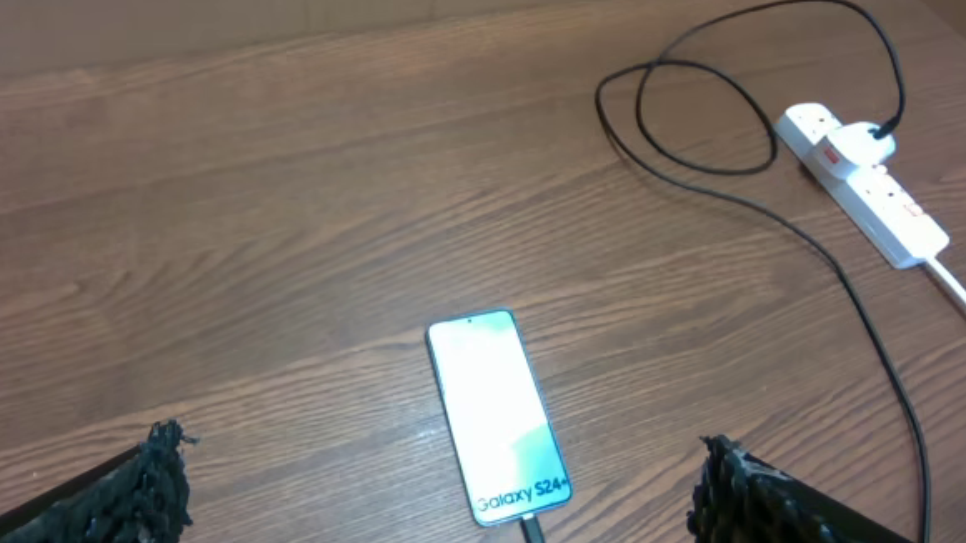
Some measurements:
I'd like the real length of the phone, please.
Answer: Approx. 6.2 inches
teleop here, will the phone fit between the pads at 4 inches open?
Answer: Yes
